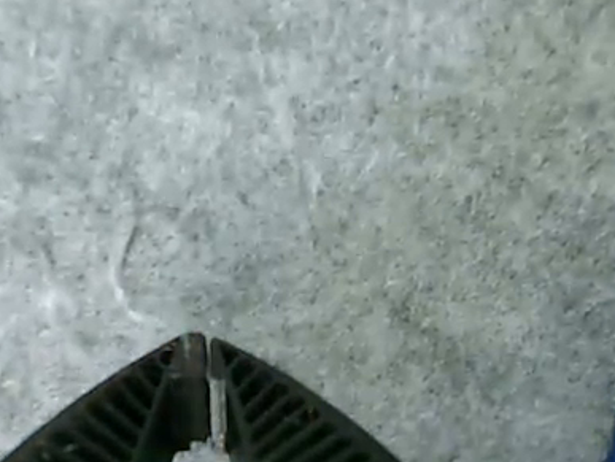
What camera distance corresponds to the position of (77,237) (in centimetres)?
14.7

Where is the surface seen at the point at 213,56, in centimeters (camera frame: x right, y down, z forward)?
(-1.9, -3.6, 14.7)

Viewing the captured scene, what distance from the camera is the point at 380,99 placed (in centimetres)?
15.4

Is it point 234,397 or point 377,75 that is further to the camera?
point 377,75

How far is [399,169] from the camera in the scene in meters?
0.156

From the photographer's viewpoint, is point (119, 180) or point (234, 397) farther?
point (119, 180)

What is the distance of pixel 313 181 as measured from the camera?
0.503 feet

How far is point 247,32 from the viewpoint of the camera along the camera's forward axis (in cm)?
14.7

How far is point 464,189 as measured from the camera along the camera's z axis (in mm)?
159

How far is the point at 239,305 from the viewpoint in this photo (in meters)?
0.154

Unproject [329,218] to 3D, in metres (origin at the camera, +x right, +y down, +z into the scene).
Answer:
(0.005, -0.003, 0.155)

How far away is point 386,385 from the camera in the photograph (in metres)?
0.161

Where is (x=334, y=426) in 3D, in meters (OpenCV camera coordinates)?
(0.004, 0.028, 0.103)

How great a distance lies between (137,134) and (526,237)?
0.282ft

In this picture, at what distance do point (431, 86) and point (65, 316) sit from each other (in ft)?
0.298

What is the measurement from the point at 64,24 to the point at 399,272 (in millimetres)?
87

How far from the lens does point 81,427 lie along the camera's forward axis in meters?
0.101

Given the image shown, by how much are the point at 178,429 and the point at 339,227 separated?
58 millimetres

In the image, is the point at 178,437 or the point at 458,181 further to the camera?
the point at 458,181

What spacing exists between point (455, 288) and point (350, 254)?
24 mm
